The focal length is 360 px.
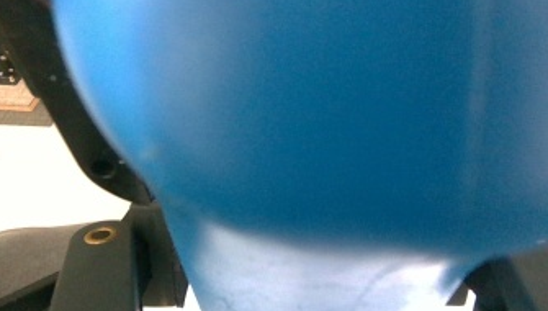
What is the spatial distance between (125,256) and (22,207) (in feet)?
4.130

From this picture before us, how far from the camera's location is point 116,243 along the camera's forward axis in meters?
0.075

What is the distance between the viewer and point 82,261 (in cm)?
7.0

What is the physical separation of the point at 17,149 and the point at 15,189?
187mm

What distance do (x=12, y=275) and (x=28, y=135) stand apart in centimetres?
109.8

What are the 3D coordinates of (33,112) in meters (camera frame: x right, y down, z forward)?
(-0.946, -0.171, 1.337)

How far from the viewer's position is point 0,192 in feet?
3.591

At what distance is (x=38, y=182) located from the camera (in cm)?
112.9

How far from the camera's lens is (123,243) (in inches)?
2.95

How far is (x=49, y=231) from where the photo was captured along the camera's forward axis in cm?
44.1

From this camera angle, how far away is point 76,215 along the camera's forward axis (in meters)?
1.056

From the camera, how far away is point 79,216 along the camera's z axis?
3.459ft

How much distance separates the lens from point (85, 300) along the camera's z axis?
0.198ft

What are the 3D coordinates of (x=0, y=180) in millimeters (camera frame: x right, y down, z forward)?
(-910, 85, 1126)

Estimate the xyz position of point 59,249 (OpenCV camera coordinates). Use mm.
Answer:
(-261, 114, 417)
